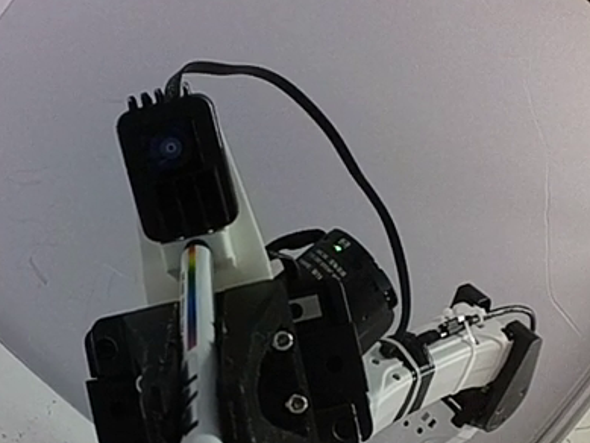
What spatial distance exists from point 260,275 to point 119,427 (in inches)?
3.11

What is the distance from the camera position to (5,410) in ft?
1.710

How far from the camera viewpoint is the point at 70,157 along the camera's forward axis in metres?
0.663

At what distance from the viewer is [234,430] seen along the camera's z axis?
0.109 m

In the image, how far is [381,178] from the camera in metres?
0.675

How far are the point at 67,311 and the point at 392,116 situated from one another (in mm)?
522

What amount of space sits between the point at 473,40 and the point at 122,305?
614 millimetres

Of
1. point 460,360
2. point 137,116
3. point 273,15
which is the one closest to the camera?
point 137,116

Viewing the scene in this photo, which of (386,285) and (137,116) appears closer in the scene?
(137,116)

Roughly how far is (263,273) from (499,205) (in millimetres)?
572

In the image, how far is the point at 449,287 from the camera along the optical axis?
0.682 m

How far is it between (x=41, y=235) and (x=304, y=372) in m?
0.616

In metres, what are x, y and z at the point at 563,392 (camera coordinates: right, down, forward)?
(0.418, 0.246, 0.691)

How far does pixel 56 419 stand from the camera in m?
0.585

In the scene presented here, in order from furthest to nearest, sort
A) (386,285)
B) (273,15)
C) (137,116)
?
(273,15)
(386,285)
(137,116)

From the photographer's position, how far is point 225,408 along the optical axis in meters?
0.104

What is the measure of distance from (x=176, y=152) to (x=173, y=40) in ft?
1.781

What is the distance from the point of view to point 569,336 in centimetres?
68.9

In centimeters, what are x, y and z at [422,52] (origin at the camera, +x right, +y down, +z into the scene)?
(17.8, -23.0, 67.2)

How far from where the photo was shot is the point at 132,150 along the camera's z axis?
0.578 ft

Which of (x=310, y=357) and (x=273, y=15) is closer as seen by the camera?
(x=310, y=357)

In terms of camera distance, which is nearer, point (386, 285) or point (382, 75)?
point (386, 285)

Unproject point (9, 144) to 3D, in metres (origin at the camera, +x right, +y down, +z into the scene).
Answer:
(-0.407, -0.118, 0.662)
